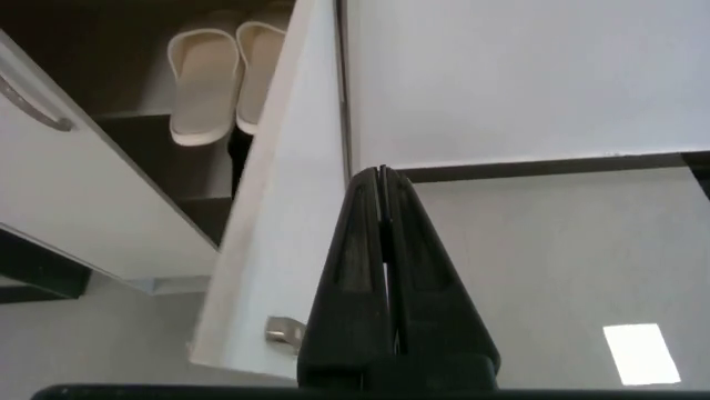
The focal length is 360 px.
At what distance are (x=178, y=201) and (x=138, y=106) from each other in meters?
0.243

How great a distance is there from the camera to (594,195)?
102.9cm

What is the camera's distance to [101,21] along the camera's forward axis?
1.764 feet

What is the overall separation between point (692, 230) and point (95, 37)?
141.0 cm

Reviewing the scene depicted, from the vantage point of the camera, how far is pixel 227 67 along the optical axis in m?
0.466

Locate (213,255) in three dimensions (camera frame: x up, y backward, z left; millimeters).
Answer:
(-115, -747, 290)

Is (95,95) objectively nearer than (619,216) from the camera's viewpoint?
Yes

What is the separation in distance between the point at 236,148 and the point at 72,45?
0.271 meters

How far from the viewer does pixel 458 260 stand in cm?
97.3

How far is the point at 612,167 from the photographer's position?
1054 millimetres

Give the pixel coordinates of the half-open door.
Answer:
[277,222]

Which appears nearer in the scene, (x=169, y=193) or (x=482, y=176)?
(x=169, y=193)

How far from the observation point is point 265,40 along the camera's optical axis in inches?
18.82

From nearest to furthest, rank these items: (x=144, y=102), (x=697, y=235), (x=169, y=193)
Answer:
1. (x=144, y=102)
2. (x=169, y=193)
3. (x=697, y=235)

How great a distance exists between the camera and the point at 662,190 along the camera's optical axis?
1.020 meters

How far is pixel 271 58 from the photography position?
0.471 meters

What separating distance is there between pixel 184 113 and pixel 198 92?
3.4 centimetres

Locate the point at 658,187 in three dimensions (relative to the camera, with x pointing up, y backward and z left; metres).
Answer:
(0.035, -1.025, -0.870)
